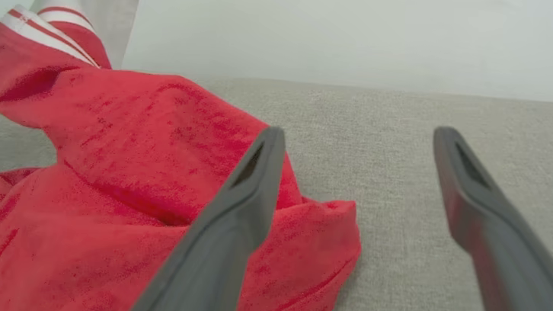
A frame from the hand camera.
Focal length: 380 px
Along the camera's viewing axis, the surface at <410, 238> is 22 cm out.
The surface at <114, 19> sits 30 cm from the camera.
Of the surface at <166, 59> and the surface at <484, 123>, the more distant from the viewpoint is the surface at <166, 59>.
Looking at the surface at <39, 96> and the surface at <502, 43>, the one further back is the surface at <502, 43>.
The estimated distance from the surface at <502, 43> to the surface at <39, 96> is 55 cm.
The 3D distance between the surface at <484, 123> and the surface at <542, 262> comes to 31 cm.
